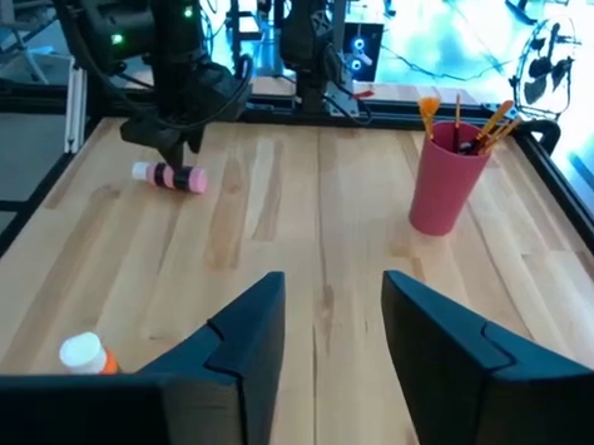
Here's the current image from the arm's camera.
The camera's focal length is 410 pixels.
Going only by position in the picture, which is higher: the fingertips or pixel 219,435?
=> The fingertips are higher in the picture.
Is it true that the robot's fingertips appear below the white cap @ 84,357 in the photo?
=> No.
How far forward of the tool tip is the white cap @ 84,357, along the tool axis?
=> Looks like 13.7 centimetres.
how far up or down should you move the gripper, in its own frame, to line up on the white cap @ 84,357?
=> Move 13.4 centimetres down.
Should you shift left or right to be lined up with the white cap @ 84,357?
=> My answer: left.
